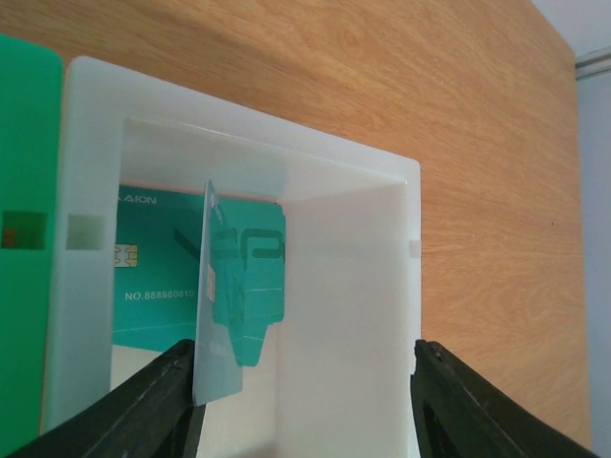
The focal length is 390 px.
3D distance between point [383, 153] and point [338, 288] ... 2.4 inches
lens-to-point [361, 132] distance ... 9.9 inches
point [383, 153] distance to camera ... 5.4 inches
range to point [338, 288] ... 6.5 inches
measured depth of point [138, 417] ... 2.5 inches
point [440, 224] camera range ... 12.1 inches
